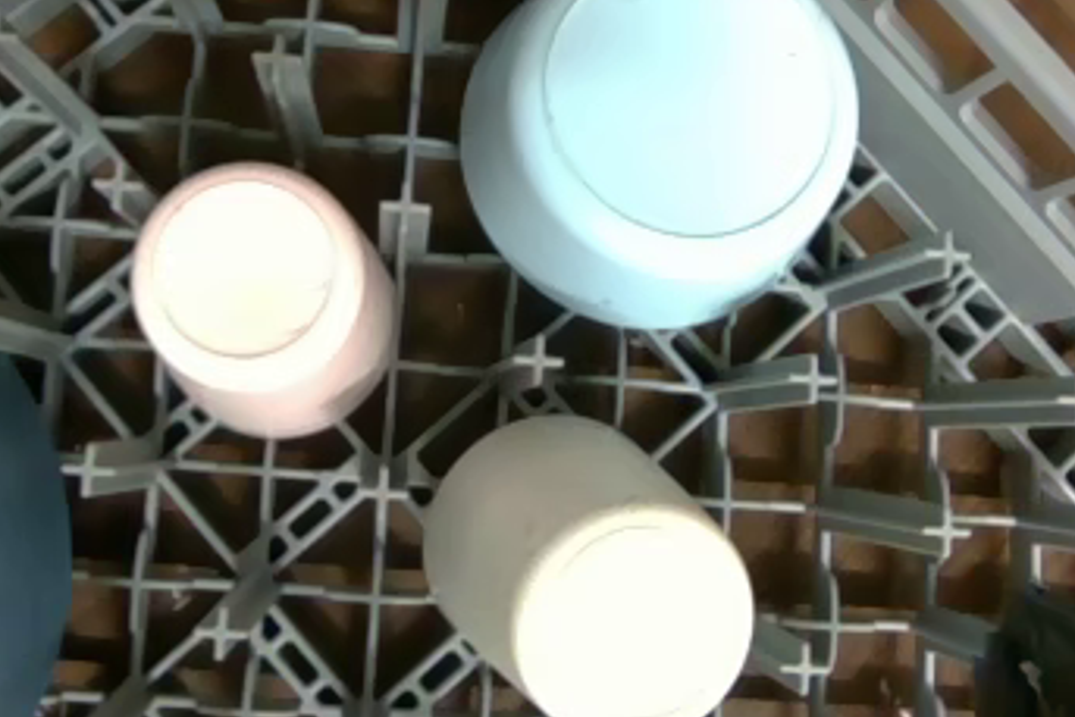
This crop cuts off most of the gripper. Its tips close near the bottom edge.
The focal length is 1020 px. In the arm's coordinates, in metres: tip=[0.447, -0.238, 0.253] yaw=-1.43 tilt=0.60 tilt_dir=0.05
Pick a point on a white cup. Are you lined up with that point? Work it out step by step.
White cup: at (581, 565)
Going straight down, the gripper lands at: (419, 544)
Error right in the image ≈ 0.035 m
Error up in the image ≈ 0.001 m
Image right, in the arm's axes = (cos(yaw), sin(yaw)) = (cos(-1.43), sin(-1.43)) = (0.140, -0.990)
Image up, in the arm's axes = (-sin(yaw), cos(yaw)) = (0.990, 0.140)
Move = error right · image right + error up · image up = 0.035 · (0.140, -0.990) + 0.001 · (0.990, 0.140) = (0.006, -0.035) m
Goal = tip + move = (0.447, -0.238) + (0.006, -0.035) = (0.453, -0.273) m
Length of the move = √(0.006² + (-0.035)²) = 0.036 m
Lined up (within 0.02 m)? 0.036 ≥ 0.02, so no
